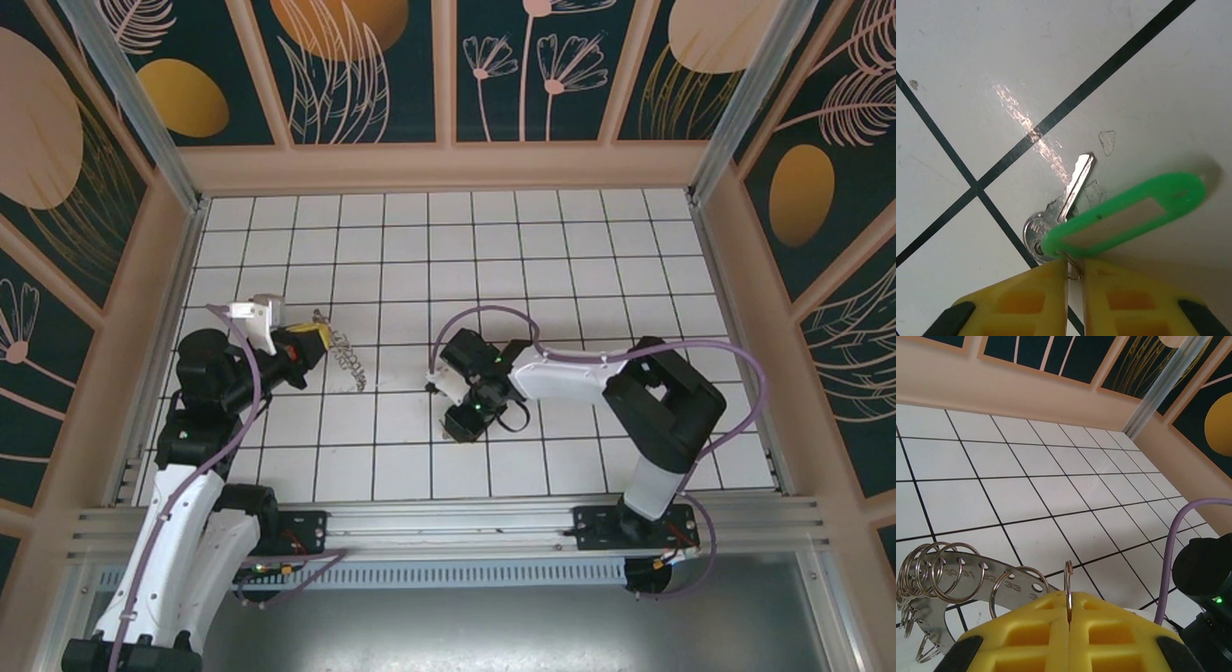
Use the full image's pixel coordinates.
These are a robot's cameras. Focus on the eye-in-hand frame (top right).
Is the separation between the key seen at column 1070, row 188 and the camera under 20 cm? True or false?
true
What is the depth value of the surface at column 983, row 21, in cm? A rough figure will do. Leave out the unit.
9
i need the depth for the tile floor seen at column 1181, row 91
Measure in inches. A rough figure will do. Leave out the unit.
3
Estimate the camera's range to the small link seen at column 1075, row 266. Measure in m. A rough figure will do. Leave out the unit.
0.09
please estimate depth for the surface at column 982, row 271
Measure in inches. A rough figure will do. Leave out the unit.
4
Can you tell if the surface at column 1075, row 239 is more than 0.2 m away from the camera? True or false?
false
